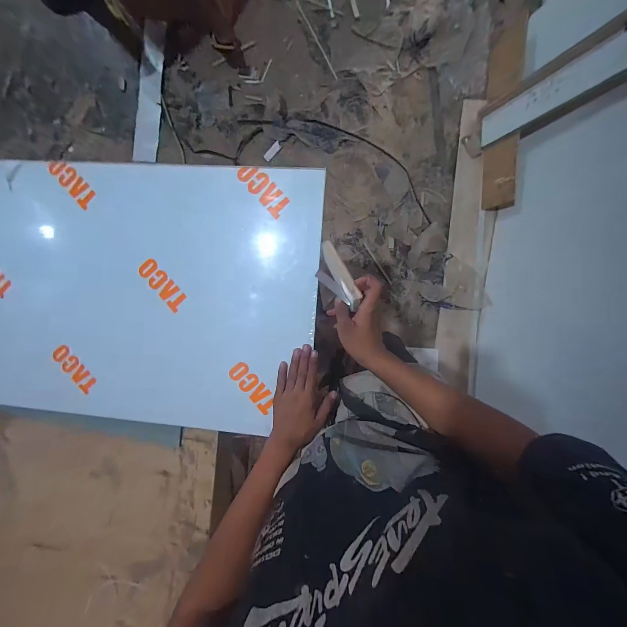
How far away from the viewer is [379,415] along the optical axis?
469mm

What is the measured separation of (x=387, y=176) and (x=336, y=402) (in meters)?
1.095

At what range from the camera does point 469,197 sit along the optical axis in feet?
3.911

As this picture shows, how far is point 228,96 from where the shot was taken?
131.2 cm

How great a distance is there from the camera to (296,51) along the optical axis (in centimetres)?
128.2

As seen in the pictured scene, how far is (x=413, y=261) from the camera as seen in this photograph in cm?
124.3

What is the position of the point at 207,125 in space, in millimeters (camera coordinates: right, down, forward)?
(-504, -896, 1333)

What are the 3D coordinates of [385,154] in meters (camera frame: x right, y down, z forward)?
(0.313, -0.696, 1.220)

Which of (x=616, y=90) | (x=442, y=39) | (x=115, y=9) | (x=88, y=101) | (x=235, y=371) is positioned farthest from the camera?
(x=88, y=101)

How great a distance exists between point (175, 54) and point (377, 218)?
125.7 cm

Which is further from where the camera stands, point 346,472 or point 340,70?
point 340,70

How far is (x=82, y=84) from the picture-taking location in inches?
55.57

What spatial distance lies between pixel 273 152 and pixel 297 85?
357 millimetres

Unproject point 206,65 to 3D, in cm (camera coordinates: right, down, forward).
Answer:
(-51.0, -117.9, 132.5)

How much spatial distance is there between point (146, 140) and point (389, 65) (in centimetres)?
118.2

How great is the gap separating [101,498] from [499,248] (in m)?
1.544

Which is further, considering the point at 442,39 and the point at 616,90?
the point at 442,39

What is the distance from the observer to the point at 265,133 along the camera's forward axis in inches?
50.93

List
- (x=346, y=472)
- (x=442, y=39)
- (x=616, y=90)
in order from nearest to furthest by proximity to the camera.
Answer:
(x=346, y=472) → (x=616, y=90) → (x=442, y=39)

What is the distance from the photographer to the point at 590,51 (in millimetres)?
864

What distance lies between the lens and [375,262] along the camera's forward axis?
1.280m

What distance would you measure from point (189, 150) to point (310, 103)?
2.046 feet

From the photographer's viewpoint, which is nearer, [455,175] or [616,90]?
[616,90]
